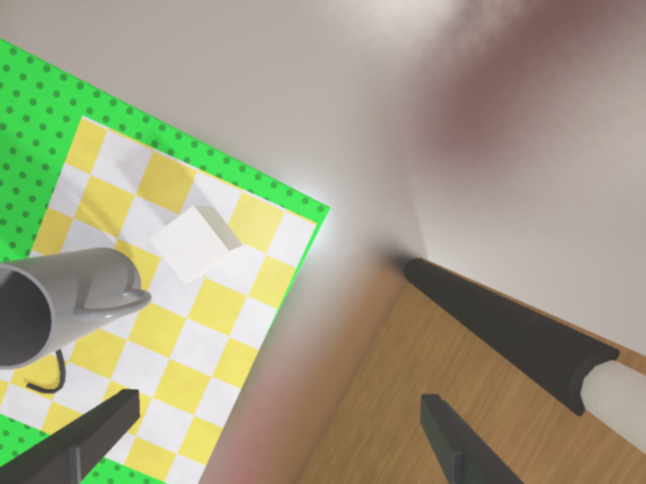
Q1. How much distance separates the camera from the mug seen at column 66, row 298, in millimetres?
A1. I'd say 247 millimetres.

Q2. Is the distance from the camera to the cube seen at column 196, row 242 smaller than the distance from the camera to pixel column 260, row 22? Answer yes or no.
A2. yes

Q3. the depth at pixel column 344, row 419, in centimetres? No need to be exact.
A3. It's 98 centimetres away.

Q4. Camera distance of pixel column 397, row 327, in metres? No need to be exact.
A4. It's about 0.93 metres away.

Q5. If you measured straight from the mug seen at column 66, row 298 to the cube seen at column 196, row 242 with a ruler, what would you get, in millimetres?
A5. Roughly 104 millimetres.

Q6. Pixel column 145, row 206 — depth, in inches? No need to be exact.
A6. Its depth is about 13 inches.

